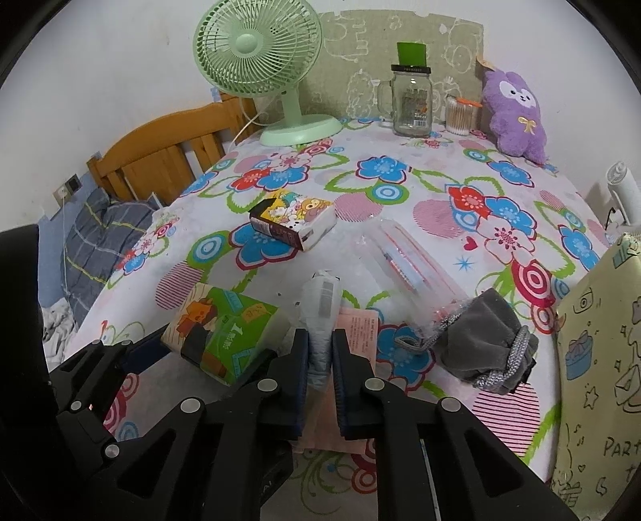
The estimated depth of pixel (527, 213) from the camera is twenty-one centimetres.
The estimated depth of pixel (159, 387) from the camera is fifteen centimetres.
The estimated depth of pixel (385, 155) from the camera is thirty-three centimetres.
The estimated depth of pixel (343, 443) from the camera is eleven centimetres.
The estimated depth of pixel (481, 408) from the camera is eleven centimetres.
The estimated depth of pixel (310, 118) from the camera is forty-six centimetres.
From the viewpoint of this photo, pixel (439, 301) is fifteen centimetres away.
